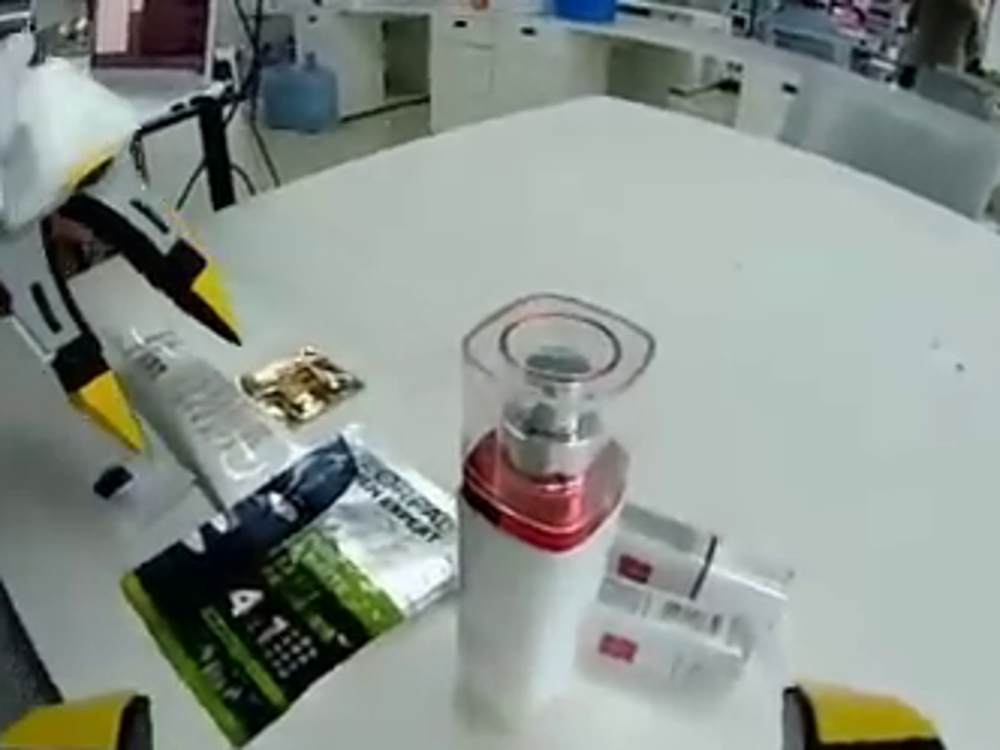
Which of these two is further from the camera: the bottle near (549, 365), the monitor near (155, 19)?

monitor

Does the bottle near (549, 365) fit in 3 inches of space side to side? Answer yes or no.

yes

